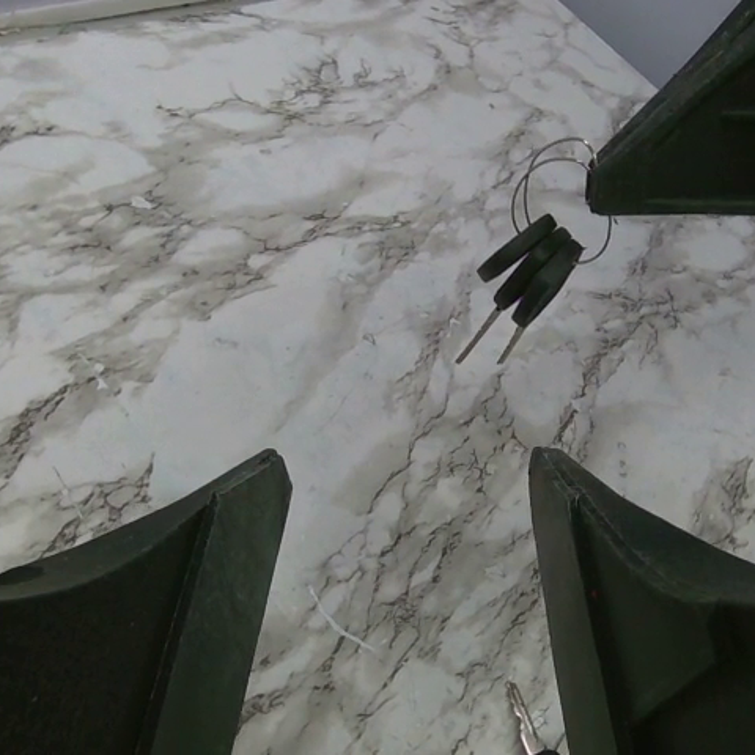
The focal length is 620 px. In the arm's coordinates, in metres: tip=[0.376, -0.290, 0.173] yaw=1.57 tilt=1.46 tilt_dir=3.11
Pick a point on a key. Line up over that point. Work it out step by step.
Key: at (527, 730)
Going straight down, the gripper lands at: (311, 610)
Error right in the image ≈ 0.102 m
Error up in the image ≈ -0.046 m
Image right, in the arm's axes = (cos(yaw), sin(yaw)) = (cos(1.57), sin(1.57)) = (0.001, 1.000)
Image up, in the arm's axes = (-sin(yaw), cos(yaw)) = (-1.000, 0.001)
Move = error right · image right + error up · image up = 0.102 · (0.001, 1.000) + (-0.046) · (-1.000, 0.001) = (0.046, 0.102) m
New position = tip + move = (0.376, -0.290) + (0.046, 0.102) = (0.422, -0.188) m
Distance to move = √(0.046² + 0.102²) = 0.112 m
Lined up already (within 0.02 m)? 0.112 ≥ 0.02, so no
